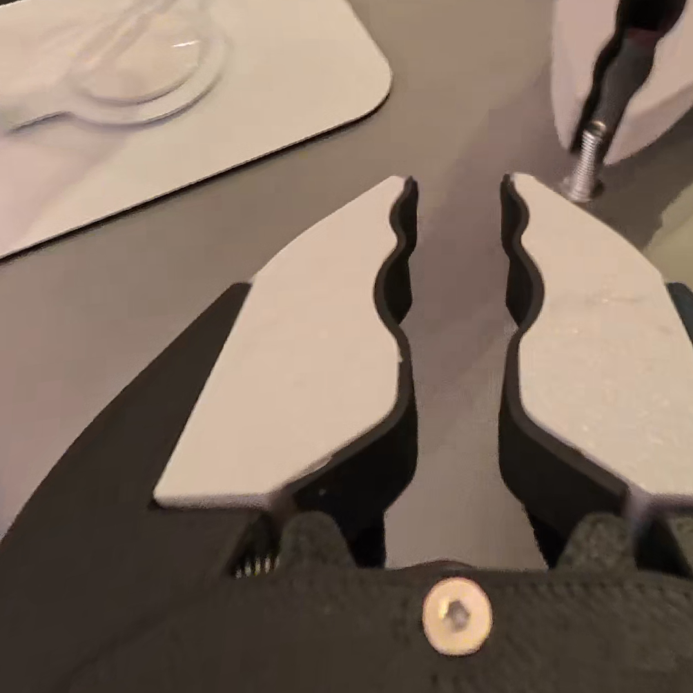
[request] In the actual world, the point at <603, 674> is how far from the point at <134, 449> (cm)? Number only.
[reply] 5.6
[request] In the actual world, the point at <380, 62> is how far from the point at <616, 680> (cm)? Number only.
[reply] 28.7
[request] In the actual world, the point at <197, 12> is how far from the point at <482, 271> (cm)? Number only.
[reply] 21.9
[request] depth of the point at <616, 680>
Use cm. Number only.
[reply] 4.8
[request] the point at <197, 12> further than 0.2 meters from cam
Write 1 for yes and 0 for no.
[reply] 1
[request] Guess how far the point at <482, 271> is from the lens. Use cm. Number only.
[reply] 23.1
